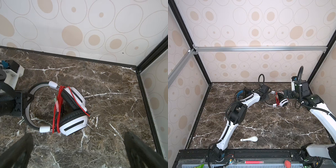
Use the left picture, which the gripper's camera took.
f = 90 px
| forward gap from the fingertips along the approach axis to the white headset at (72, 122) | 132 millimetres |
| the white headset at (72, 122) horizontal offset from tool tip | 16 millimetres left |
